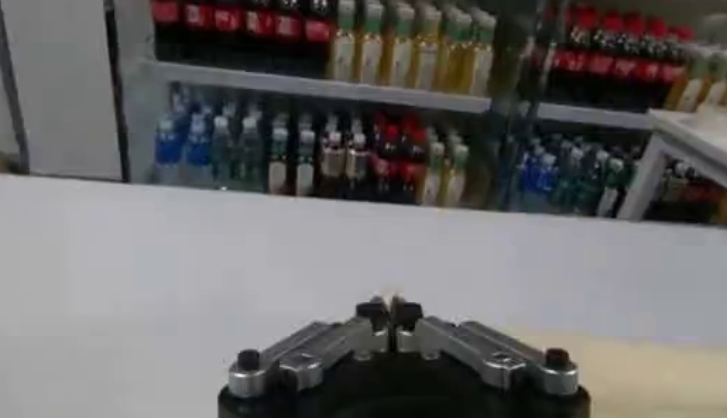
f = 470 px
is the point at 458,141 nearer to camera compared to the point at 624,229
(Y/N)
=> N
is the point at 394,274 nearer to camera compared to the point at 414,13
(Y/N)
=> Y
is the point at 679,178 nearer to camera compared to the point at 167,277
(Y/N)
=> N
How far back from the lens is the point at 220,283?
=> The depth is 35.3 centimeters.
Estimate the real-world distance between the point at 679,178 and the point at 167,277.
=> Approximately 151.9 centimeters.
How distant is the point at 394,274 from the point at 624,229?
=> Looks like 30.1 centimeters.
